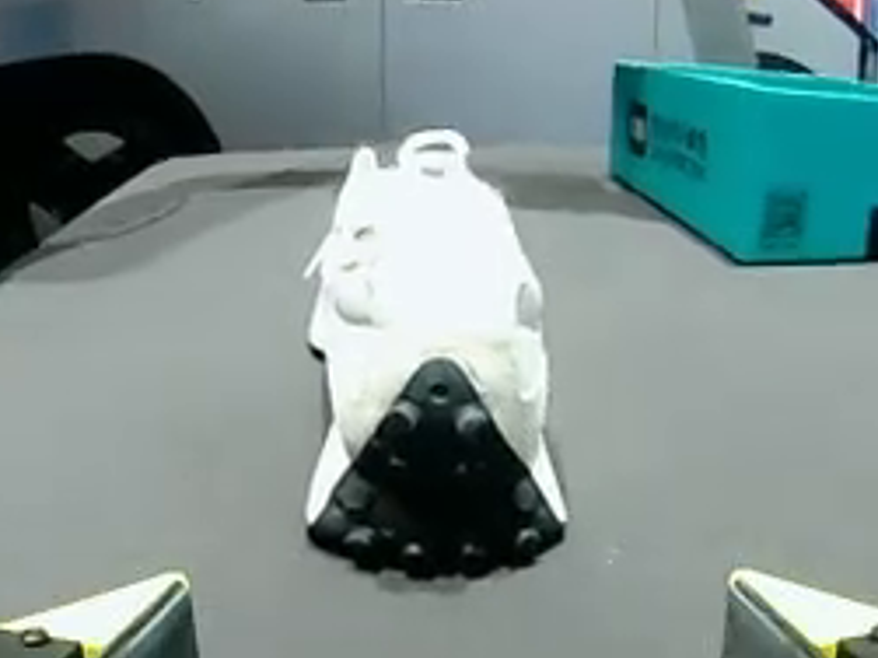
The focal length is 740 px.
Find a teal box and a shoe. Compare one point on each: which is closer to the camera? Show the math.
Teal box: at (781, 166), depth ≈ 52.6 cm
Shoe: at (432, 481), depth ≈ 22.5 cm
Depths: 22.5 < 52.6
Answer: shoe
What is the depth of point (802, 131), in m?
0.515
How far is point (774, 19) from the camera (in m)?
2.654
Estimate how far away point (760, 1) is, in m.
2.626
